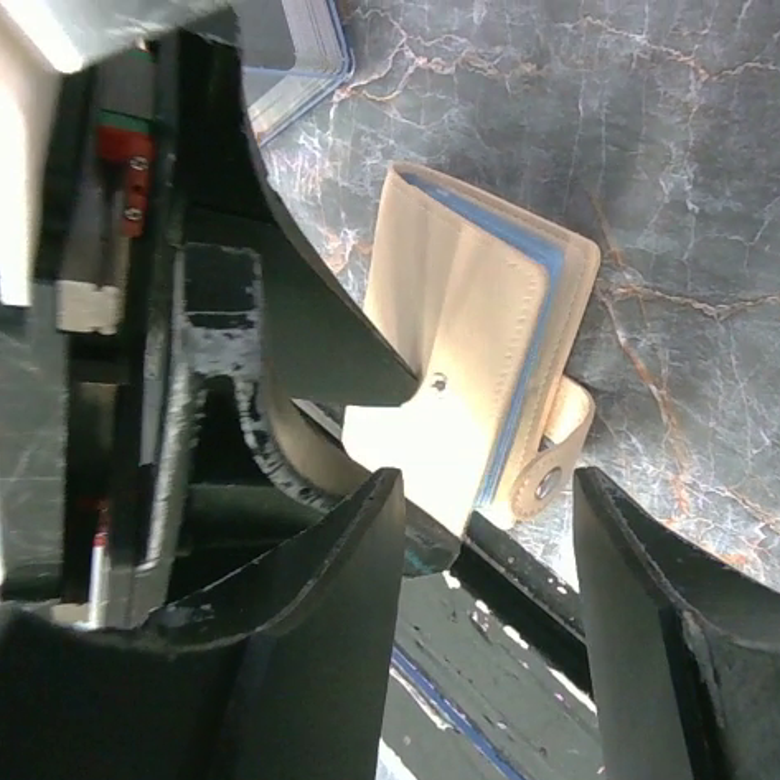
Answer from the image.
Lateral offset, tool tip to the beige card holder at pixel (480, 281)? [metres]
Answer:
It's 0.003 metres left.
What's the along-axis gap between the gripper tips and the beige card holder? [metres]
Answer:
Close to 0.074 metres.
